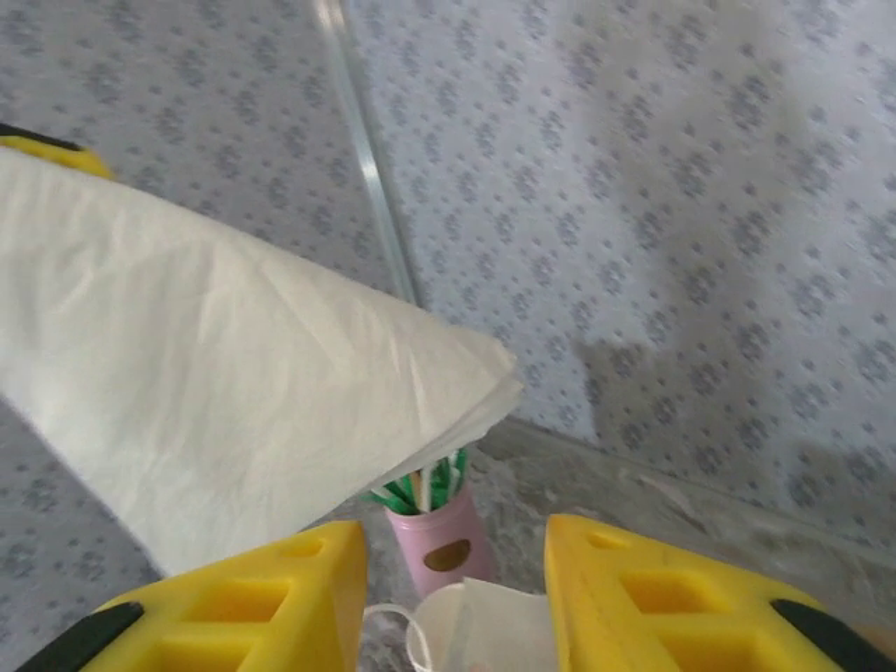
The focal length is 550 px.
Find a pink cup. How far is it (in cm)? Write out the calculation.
Location: (443, 542)
Edges: (405, 556), (483, 530)
Apparent size = sqrt((483 - 405)**2 + (556 - 530)**2) = 82 px
True size ~ 9.9 cm
Distance from the camera = focal length * true size / apparent size = 550 * 9.9 / 82 = 66.4 cm
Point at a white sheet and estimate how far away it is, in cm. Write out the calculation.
Location: (226, 385)
Edges: (144, 545), (270, 246)
Apparent size = sqrt((270 - 144)**2 + (545 - 246)**2) = 324 px
True size ~ 12.6 cm
Distance from the camera = focal length * true size / apparent size = 550 * 12.6 / 324 = 21.4 cm
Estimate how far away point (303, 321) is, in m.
0.210
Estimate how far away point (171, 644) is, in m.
0.059
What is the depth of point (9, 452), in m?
0.677
